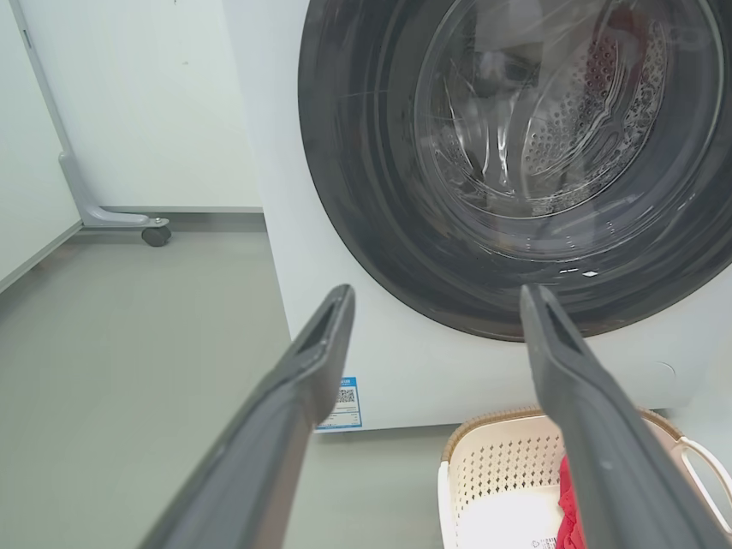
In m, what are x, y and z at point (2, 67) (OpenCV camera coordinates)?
(-0.678, -0.389, 0.869)

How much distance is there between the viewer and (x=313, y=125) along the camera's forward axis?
391 mm

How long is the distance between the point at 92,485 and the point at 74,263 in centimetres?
60.7

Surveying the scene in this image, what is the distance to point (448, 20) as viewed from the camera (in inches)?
13.77

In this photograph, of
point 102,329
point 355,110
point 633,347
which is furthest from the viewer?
point 102,329

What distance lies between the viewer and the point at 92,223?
3.713 ft

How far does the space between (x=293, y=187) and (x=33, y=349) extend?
0.632 meters

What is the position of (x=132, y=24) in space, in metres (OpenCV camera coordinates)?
(-0.453, -0.489, 0.888)

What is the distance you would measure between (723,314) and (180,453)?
2.542 ft

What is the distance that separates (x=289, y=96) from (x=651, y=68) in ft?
1.160

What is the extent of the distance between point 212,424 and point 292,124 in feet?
1.521

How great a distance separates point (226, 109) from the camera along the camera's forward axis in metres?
0.969

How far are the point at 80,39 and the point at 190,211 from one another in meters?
0.400

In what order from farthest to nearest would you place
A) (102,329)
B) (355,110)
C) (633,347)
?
(102,329), (633,347), (355,110)

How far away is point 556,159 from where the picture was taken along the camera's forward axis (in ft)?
1.481

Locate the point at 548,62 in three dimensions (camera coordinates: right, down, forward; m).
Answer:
(0.178, -0.209, 0.390)

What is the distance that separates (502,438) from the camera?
51.6cm

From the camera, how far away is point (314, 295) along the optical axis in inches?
20.74

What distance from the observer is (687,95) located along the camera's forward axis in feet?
1.230

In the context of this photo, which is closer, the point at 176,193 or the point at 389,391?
the point at 389,391

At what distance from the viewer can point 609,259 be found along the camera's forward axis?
447mm

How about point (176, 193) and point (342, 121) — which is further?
point (176, 193)

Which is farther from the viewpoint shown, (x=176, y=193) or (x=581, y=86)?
(x=176, y=193)
